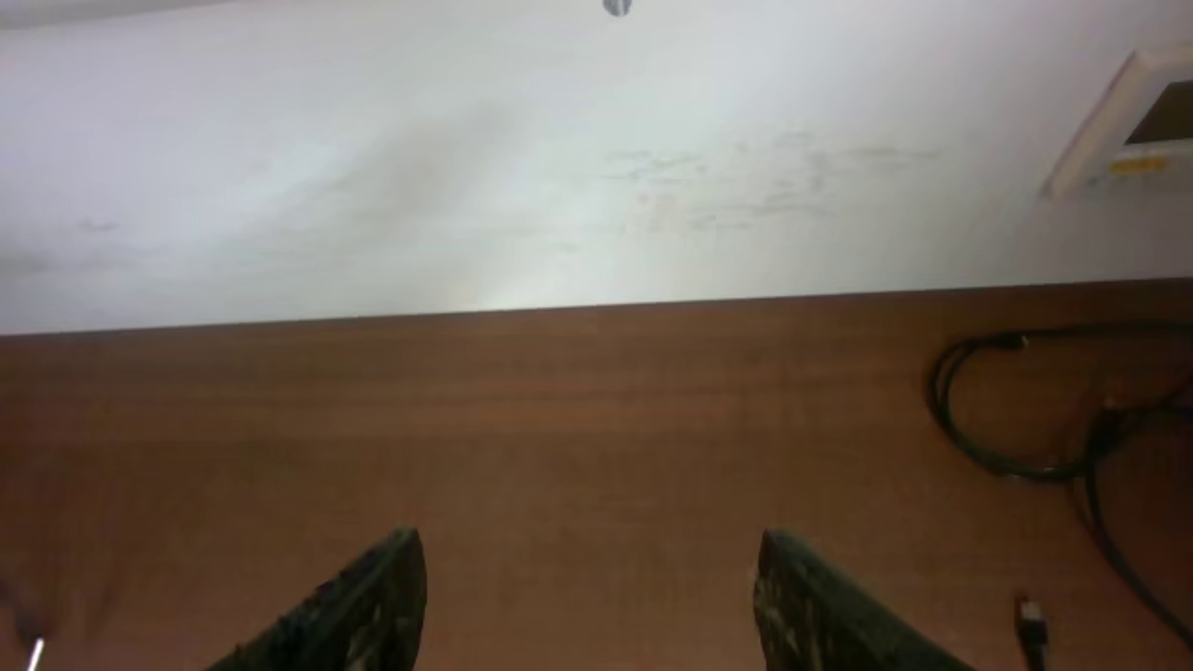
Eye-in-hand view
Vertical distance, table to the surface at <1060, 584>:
0 mm
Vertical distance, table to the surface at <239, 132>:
265 mm
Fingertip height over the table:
444 mm
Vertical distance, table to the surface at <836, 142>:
206 mm
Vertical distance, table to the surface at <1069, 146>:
184 mm
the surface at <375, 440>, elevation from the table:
0 mm
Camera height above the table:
542 mm
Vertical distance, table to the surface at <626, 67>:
287 mm
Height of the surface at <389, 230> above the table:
139 mm
